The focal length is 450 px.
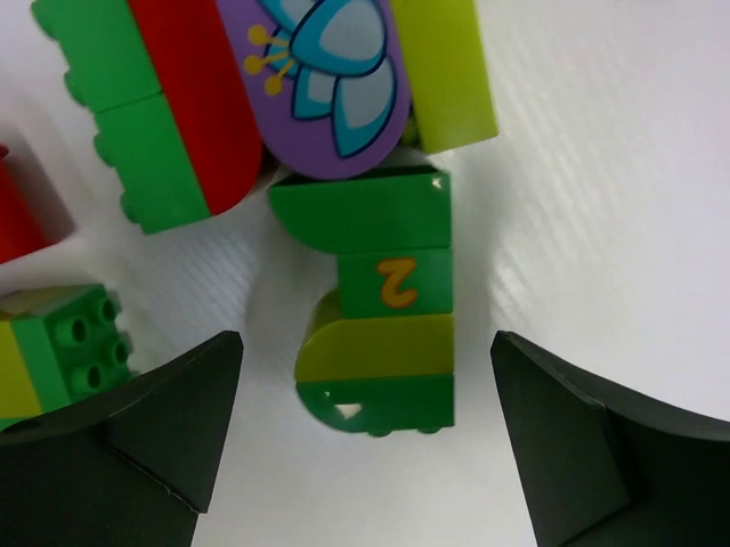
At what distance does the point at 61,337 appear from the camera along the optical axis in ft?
0.426

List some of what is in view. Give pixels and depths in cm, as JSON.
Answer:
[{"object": "green studded block", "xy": [63, 342], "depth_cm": 13.0}]

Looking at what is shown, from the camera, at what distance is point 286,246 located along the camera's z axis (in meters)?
0.150

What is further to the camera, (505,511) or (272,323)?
(505,511)

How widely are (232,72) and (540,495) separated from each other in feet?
0.419

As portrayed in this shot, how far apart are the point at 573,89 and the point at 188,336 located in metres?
0.151

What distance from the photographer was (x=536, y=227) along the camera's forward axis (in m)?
0.148

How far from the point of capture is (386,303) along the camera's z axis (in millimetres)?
125

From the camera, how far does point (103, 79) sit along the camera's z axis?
0.104 metres

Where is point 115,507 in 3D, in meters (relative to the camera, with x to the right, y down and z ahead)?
(-0.044, 0.039, 0.076)

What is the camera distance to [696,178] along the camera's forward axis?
0.144m

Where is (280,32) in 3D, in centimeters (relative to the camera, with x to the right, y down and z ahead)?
(-2.2, -5.7, 10.3)

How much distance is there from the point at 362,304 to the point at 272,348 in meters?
0.051

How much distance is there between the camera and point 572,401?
0.092 m

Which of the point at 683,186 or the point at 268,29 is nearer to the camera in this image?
the point at 268,29

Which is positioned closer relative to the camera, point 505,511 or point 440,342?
point 440,342

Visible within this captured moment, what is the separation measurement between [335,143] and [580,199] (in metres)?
0.084

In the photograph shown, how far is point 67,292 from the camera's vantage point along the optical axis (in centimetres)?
14.6
